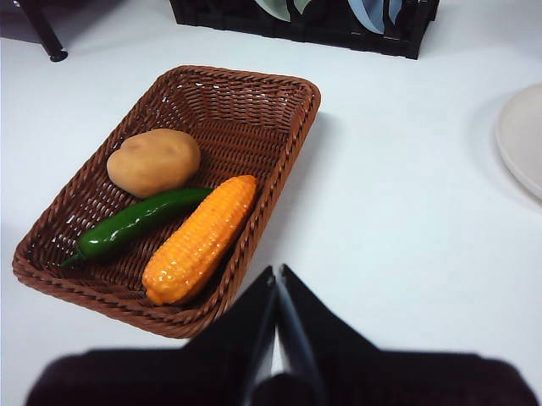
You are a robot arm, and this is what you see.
<question>distance from camera to the green cucumber?</question>
<answer>Roughly 35.0cm.</answer>
<question>At which pixel can you see the tan potato, and how far away, in cm?</question>
<answer>column 153, row 161, 35.8cm</answer>
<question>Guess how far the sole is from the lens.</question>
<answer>I can't see the sole here.</answer>
<question>Which object lies further away from the lens, the long orange corn or point column 50, row 64?</question>
<answer>Point column 50, row 64.</answer>
<question>What's the depth to point column 523, row 231?</question>
<answer>Roughly 35.7cm.</answer>
<question>Who's closer to the camera, point column 335, row 390 or point column 47, row 232?</question>
<answer>Point column 335, row 390.</answer>
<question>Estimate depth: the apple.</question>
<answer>There isn't an apple in this view.</answer>
